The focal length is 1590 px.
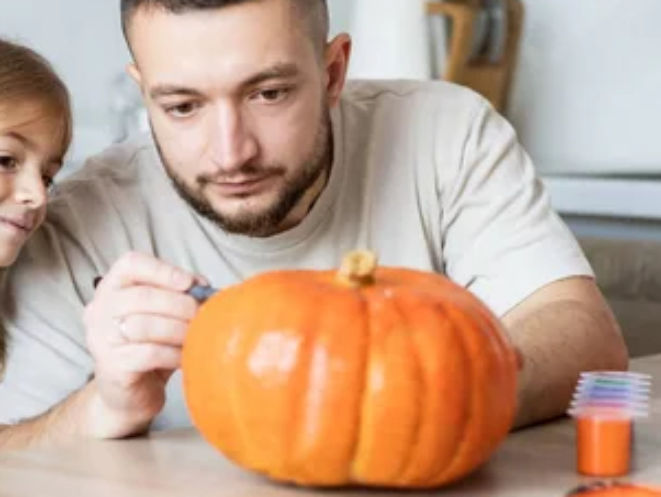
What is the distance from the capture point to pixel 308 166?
1.68 meters

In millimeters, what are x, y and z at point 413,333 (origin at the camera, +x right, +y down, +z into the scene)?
(58, 59, 1105)

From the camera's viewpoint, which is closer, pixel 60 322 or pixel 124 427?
pixel 124 427

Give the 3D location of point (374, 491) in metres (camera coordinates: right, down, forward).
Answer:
(0.03, 0.17, 1.14)

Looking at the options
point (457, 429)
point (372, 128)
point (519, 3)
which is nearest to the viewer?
point (457, 429)

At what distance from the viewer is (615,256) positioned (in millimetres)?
2982

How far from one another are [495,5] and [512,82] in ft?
0.68

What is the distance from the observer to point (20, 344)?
164 centimetres

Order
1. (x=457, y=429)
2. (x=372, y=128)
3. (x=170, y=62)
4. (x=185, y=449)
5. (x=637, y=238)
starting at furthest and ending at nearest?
(x=637, y=238) → (x=372, y=128) → (x=170, y=62) → (x=185, y=449) → (x=457, y=429)

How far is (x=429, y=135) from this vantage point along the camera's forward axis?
6.13 feet

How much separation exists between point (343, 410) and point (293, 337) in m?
0.06

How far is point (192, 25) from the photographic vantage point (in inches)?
60.3

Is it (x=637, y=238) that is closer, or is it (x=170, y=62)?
(x=170, y=62)

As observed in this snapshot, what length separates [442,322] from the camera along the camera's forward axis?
1.12 metres

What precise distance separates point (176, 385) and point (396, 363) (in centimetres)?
66

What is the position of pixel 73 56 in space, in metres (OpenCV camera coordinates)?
(-0.52, -0.39, 3.20)

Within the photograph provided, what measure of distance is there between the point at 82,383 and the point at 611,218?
5.30 feet

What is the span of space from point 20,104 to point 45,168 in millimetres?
77

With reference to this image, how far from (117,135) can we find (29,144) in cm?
142

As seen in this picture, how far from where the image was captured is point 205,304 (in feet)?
3.90

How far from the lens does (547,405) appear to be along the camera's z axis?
1423 mm

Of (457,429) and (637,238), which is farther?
(637,238)

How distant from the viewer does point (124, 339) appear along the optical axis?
1321mm
